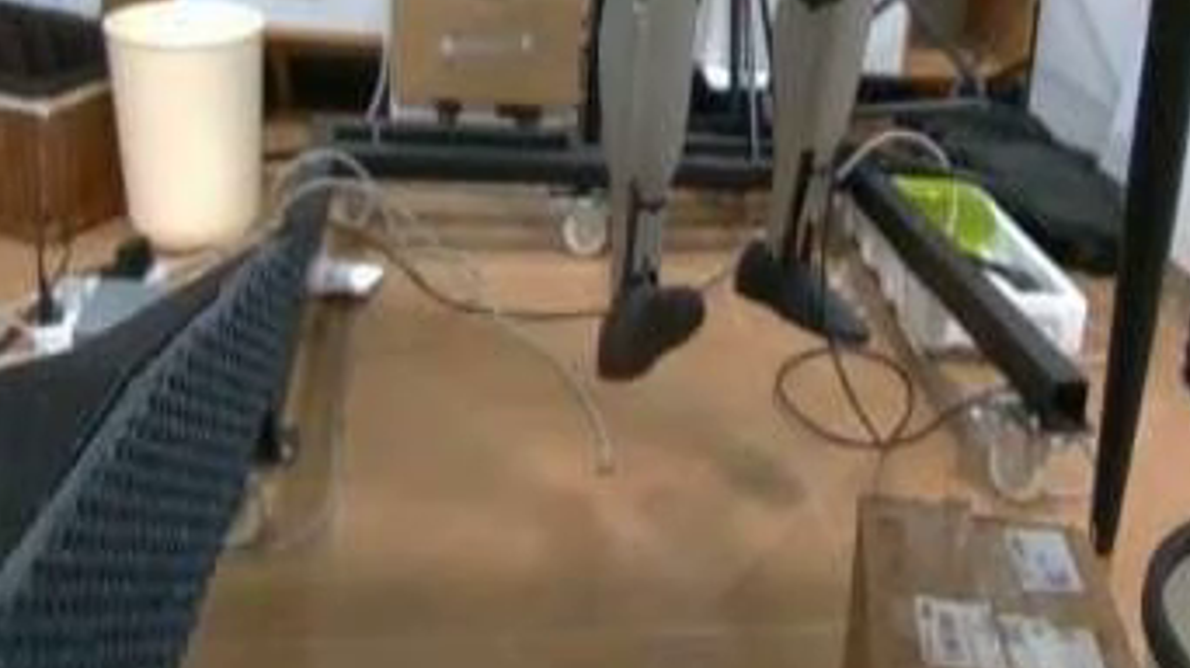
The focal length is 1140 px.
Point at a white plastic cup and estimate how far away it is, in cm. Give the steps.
Location: (186, 53)
Endpoints: (116, 126), (259, 126)
Span in pixels = 259 - 116 = 143 px
Real span ≈ 21.7 cm
Distance from the camera = focal length × real span / span in pixels = 1140 × 21.7 / 143 = 173.0 cm
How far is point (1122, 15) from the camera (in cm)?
219.4
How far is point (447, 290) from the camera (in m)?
1.857
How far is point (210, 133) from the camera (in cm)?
181.5
